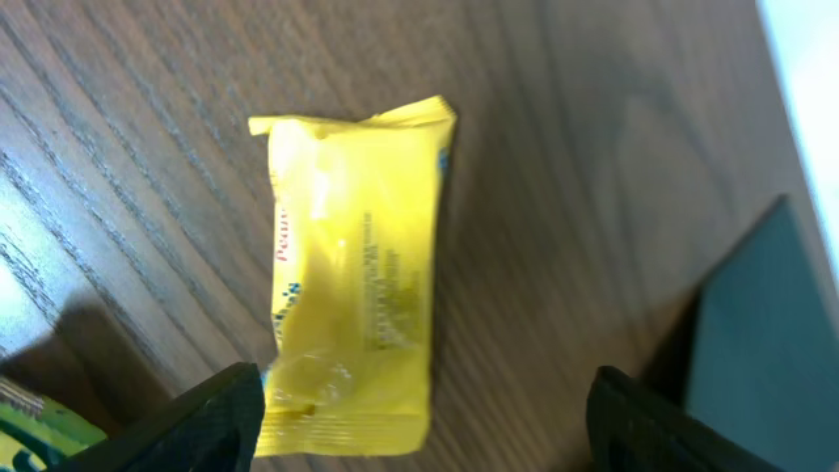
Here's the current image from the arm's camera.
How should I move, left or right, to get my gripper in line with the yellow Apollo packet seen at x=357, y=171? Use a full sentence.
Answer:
To center on the yellow Apollo packet seen at x=357, y=171, the arm must translate left.
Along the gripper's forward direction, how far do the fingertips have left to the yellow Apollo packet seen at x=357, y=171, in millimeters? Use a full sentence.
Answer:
The approach depth from the fingertips to the yellow Apollo packet seen at x=357, y=171 is about 46 millimeters.
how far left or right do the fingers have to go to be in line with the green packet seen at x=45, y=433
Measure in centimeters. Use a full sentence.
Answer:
The lateral shift required before the jaws line up with the green packet seen at x=45, y=433 is 9.4 centimeters to the left.
